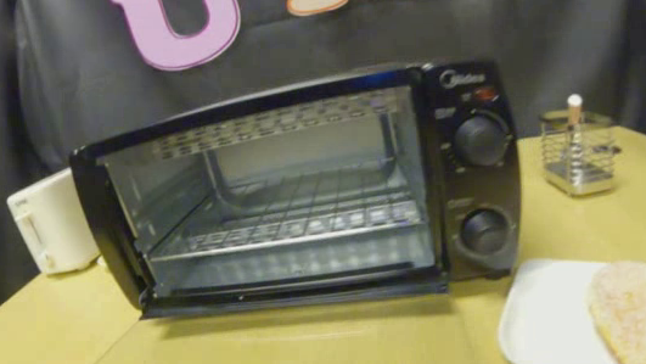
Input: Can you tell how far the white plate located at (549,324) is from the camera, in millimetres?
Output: The white plate located at (549,324) sits about 234 mm away.
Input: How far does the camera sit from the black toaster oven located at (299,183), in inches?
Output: I'd estimate 20.5 in.
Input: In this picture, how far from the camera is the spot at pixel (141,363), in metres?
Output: Depth: 0.284 m.
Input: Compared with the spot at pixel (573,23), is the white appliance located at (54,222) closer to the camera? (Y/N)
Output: Y
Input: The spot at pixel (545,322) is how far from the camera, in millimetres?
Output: Estimated at 238 mm.
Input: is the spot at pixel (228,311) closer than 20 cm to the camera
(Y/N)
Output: N
